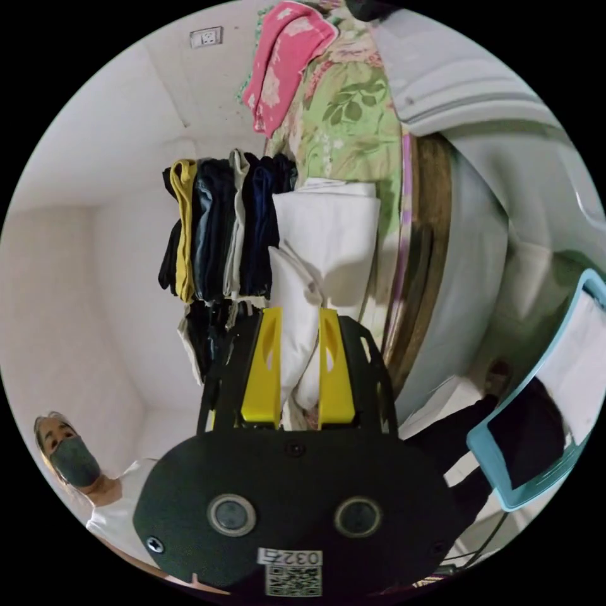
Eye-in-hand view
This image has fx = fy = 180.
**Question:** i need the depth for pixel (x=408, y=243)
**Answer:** I'd estimate 11.9 centimeters.

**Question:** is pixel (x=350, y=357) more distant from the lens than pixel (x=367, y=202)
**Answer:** no

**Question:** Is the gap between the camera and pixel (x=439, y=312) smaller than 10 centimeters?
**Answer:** no

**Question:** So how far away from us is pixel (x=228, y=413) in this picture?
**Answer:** That's 5.7 centimeters.

